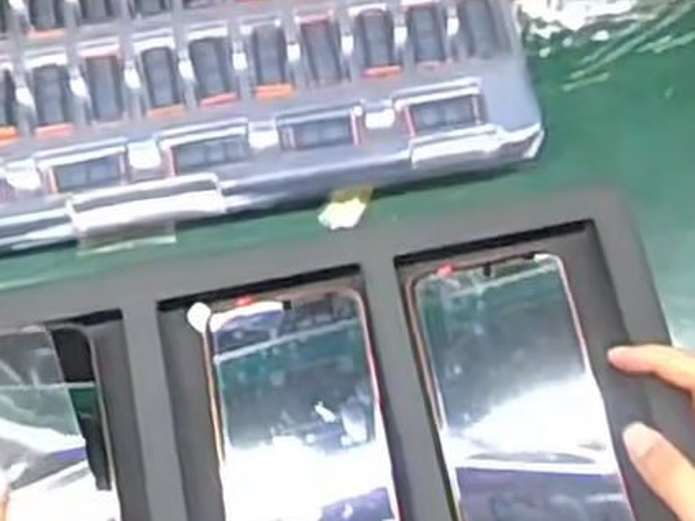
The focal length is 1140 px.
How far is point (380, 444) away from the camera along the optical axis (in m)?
0.543

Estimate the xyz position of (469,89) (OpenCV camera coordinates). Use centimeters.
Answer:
(6.2, -8.7, 57.8)

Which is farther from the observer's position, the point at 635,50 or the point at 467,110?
the point at 635,50

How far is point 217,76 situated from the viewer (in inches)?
22.96

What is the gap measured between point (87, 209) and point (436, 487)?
0.706 ft

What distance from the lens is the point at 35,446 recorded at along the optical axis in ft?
1.702

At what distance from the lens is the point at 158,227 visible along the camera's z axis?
58.0cm

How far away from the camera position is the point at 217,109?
1.878ft

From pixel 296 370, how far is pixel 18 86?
202 mm

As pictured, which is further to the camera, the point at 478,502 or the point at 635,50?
the point at 635,50

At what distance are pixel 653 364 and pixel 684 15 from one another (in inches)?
8.55

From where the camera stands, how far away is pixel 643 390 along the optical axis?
1.778 feet

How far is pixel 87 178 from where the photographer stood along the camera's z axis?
1.849 feet

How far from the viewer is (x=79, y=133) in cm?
56.8

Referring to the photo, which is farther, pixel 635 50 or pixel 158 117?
pixel 635 50

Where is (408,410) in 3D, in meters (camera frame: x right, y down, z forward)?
(0.029, 0.071, 0.548)

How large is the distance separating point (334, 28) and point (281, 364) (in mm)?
176

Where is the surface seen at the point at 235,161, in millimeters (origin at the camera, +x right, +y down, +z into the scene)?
(-56, -49, 571)

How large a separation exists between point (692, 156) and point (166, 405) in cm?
30.5

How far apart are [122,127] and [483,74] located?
0.605 feet

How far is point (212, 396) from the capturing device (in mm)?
550
